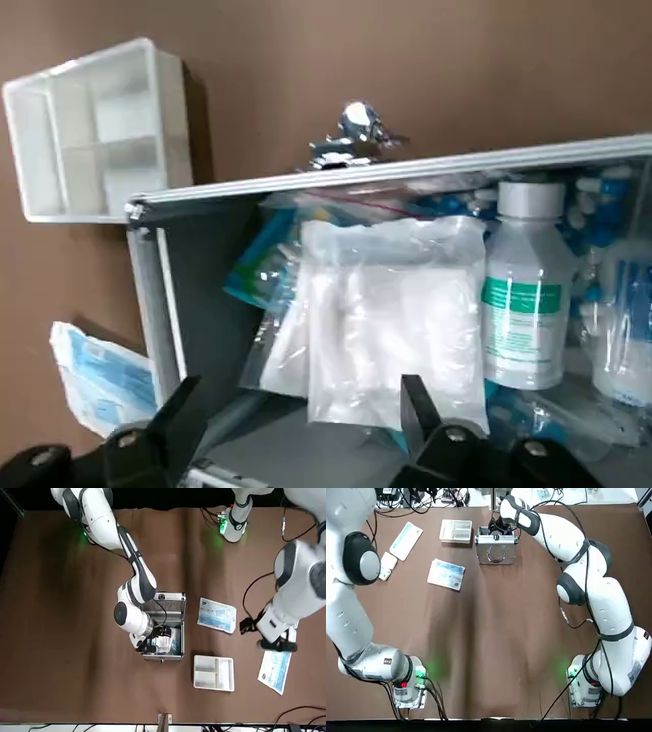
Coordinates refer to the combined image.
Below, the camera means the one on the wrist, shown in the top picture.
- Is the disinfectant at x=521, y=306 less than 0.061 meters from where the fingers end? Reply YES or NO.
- NO
